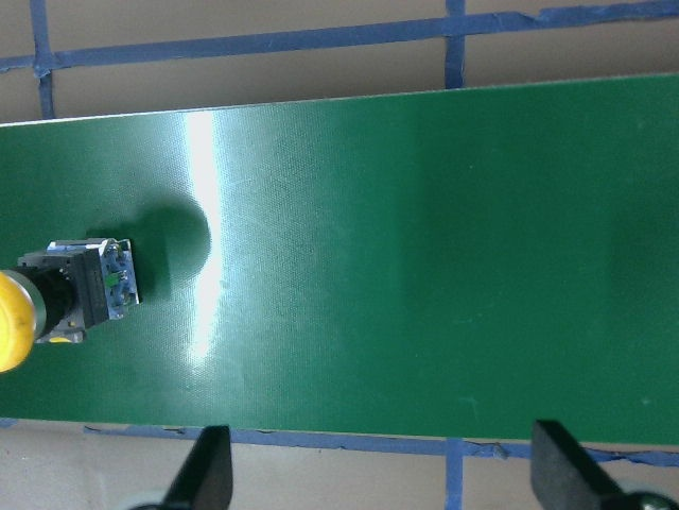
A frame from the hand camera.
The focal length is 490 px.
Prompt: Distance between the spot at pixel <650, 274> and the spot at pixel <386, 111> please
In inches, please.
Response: Best guess: 5 inches.

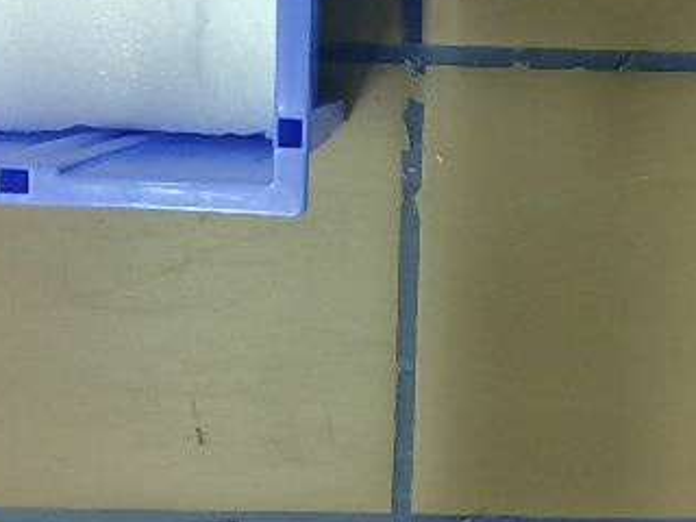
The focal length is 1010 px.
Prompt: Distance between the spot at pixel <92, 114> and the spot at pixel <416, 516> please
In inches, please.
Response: Best guess: 10 inches.

